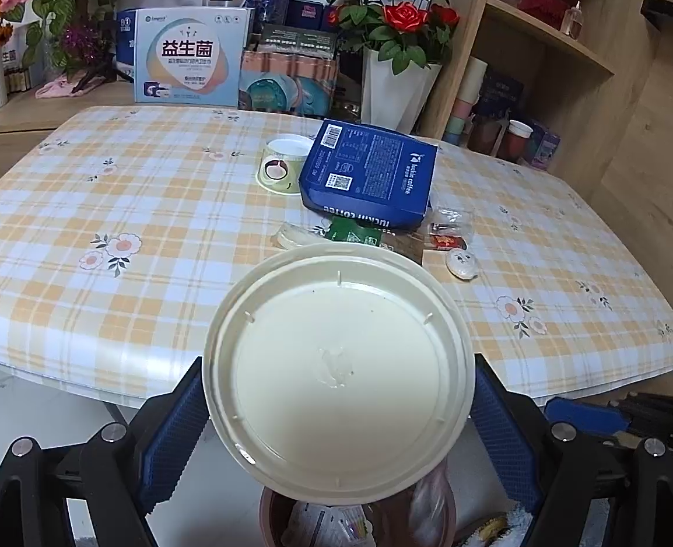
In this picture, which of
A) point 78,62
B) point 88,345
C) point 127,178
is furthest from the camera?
point 78,62

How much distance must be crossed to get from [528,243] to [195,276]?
46.5 centimetres

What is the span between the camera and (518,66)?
89.1cm

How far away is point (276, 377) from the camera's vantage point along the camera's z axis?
119 mm

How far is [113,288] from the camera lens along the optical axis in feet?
0.926

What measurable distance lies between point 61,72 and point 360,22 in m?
0.923

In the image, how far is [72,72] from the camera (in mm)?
720

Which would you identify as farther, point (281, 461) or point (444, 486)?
point (444, 486)

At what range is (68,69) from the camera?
2.315 ft

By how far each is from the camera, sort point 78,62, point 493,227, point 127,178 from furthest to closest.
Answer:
1. point 78,62
2. point 493,227
3. point 127,178

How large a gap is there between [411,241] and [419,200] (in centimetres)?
4.8

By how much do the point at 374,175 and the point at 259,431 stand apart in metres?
0.351

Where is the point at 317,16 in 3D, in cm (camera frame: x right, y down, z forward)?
(-4.9, -65.6, 74.5)

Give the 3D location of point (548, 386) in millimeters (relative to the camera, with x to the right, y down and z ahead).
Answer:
(219, 119, 313)

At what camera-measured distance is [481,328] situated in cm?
34.2

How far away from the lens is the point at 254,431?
4.27 inches

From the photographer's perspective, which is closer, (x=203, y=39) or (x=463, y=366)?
(x=463, y=366)

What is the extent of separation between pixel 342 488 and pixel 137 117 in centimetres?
69.8

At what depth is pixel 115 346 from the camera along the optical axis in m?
0.245

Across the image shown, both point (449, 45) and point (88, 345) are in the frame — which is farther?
point (449, 45)

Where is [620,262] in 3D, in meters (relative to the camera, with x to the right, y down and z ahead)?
(0.563, -0.017, 0.547)

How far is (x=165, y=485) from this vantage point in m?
0.073

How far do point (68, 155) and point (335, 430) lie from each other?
0.575 metres
